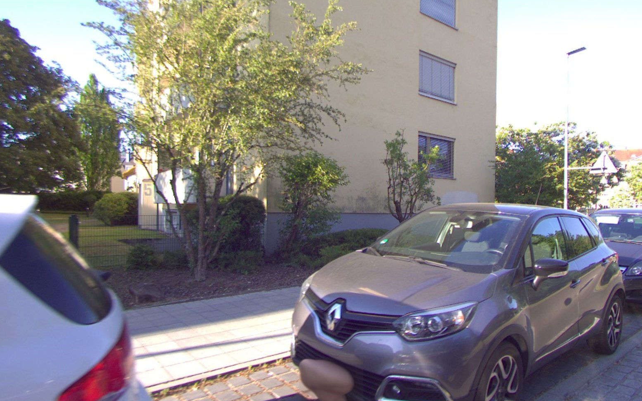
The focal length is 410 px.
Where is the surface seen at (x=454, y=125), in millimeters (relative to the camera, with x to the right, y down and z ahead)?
(5042, -2728, 15362)

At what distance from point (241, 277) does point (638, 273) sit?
6.36m

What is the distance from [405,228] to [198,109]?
4.10 metres

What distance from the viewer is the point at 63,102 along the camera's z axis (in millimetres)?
6034

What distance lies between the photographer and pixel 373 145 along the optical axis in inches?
507

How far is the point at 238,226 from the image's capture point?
853cm

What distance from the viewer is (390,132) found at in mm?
13282

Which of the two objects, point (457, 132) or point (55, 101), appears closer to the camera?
point (55, 101)

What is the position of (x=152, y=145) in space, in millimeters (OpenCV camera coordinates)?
(-2867, -901, 7076)

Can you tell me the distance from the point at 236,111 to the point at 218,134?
19.8 inches

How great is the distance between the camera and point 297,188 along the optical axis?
31.0ft

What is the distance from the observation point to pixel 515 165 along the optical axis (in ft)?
60.0

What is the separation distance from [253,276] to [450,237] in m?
3.89

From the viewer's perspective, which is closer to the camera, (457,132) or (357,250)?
(357,250)

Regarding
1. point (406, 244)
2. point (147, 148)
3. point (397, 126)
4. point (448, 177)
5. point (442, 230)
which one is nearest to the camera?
point (406, 244)

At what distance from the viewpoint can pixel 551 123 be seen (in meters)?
36.6

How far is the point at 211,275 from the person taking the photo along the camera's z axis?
7353 mm

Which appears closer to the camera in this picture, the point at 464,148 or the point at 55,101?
the point at 55,101

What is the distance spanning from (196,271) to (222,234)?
0.80 metres

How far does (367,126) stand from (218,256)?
6.50 metres

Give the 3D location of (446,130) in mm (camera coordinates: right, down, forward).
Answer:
(4678, -2505, 15112)

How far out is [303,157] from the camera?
30.6 feet

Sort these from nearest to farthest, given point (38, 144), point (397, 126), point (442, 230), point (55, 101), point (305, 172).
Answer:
point (442, 230) → point (55, 101) → point (305, 172) → point (397, 126) → point (38, 144)
